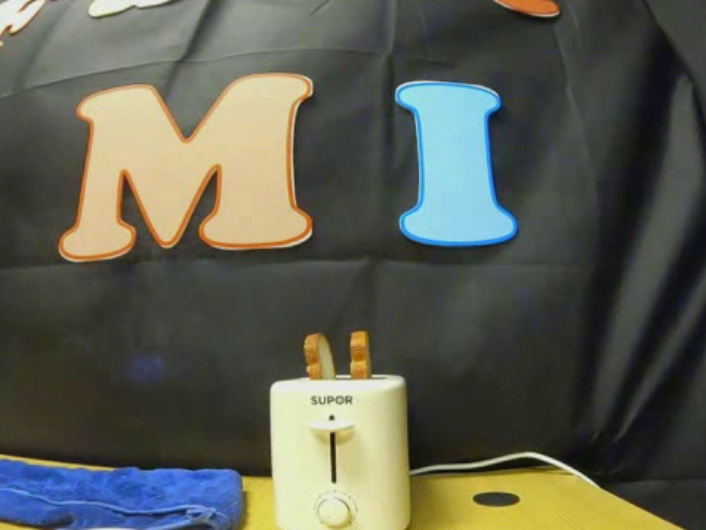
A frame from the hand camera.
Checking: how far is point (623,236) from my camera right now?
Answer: 651 millimeters
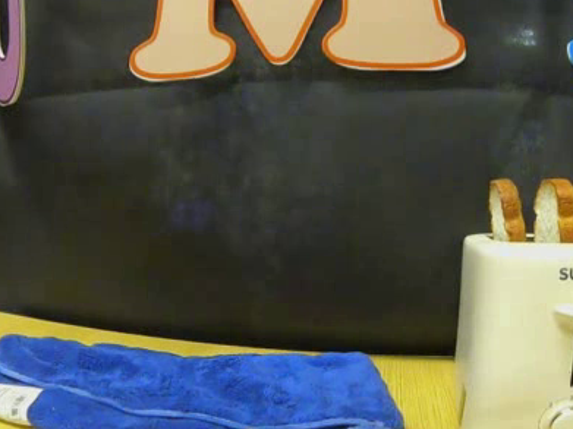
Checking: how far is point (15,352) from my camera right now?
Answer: 386 millimeters
